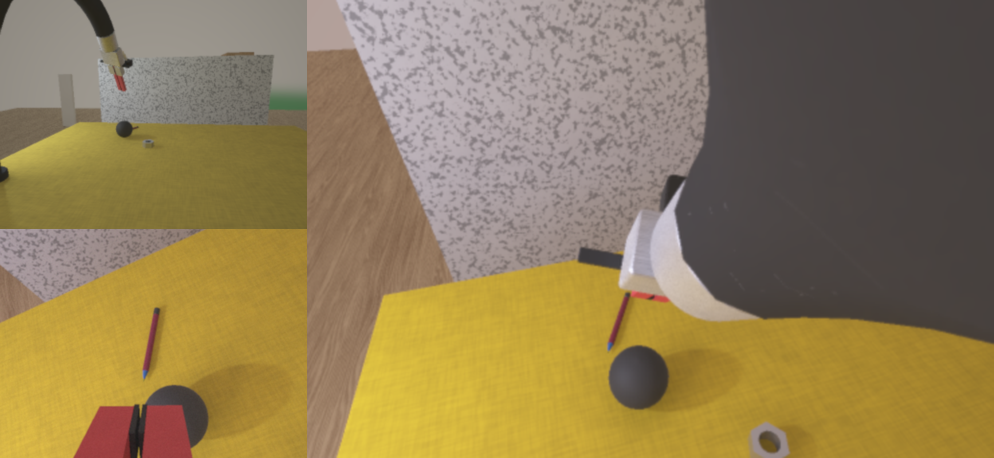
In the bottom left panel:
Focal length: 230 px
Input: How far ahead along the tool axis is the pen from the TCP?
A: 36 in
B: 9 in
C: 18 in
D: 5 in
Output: B: 9 in
